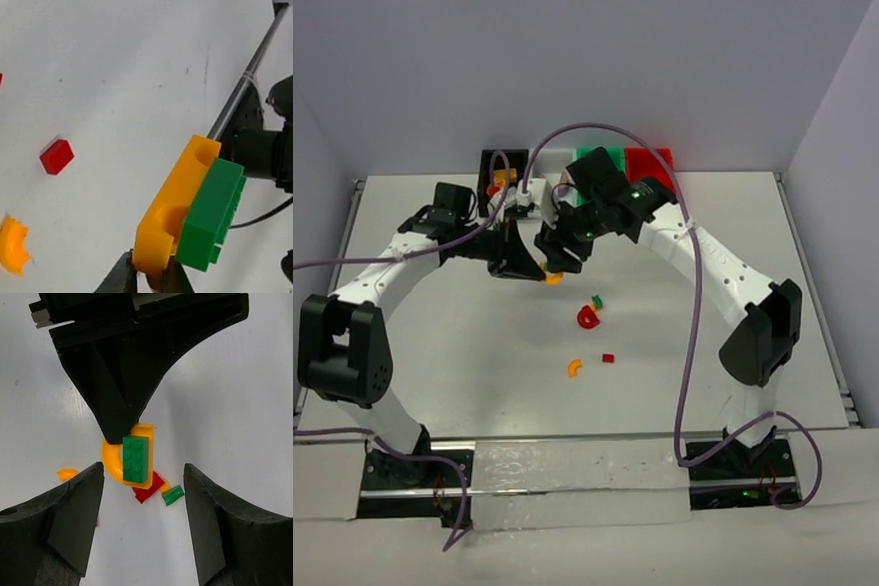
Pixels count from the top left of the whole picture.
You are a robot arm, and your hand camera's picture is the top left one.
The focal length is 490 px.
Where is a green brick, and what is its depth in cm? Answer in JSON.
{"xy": [212, 215], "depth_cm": 12.6}
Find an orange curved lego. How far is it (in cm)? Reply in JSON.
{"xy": [170, 215], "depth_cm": 12.7}
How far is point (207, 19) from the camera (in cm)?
54.9
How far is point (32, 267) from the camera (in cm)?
36.3
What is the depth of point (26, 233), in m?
0.342
